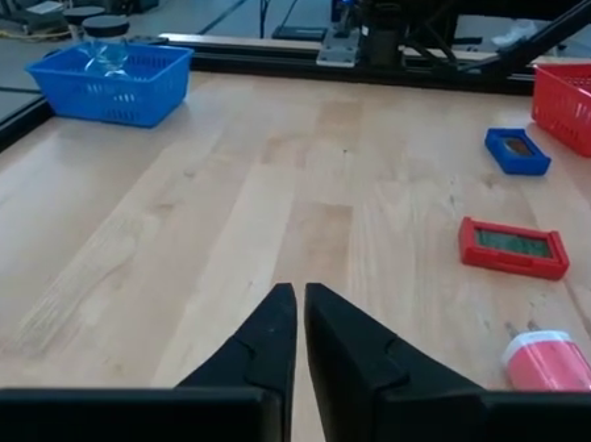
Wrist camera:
**Question:** In the image, going from the pink roll to the red case located at (508, 262), is the direction up or down?
**Answer:** Up.

**Question:** With a reach of 15 cm from the fingertips, would the gripper be able to touch the small blue case located at (520, 158) without moving the arm? Return a boolean.
**Answer:** False

**Question:** Is the pink roll located left or right of the gripper in the camera view?
**Answer:** Right.

**Question:** In this wrist photo, which way must the red case located at (508, 262) be shifted sideways to sit at the horizontal centre?
**Answer:** Left.

**Question:** Assess: does a 28 cm forward motion of the gripper leave the fingertips short of the red case located at (508, 262)? Return a boolean.
**Answer:** False

**Question:** The small blue case located at (520, 158) is the goal; which way does the pink roll move relative to the camera: farther or closer?
**Answer:** Farther.

